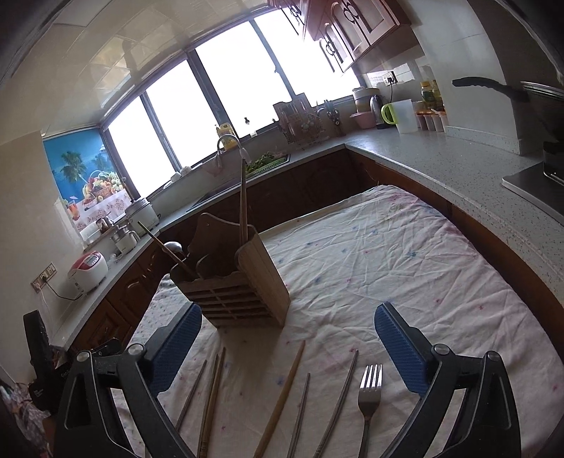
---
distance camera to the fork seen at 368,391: 0.167 m
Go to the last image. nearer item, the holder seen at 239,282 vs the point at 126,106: the holder seen at 239,282
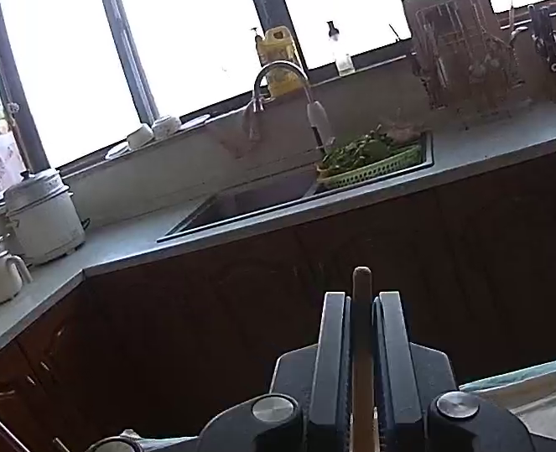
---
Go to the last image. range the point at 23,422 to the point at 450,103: 1.487 m
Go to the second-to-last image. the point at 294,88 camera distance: 1.566 m
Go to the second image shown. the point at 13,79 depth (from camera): 2.187 m
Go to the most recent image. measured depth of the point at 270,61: 1.700 m
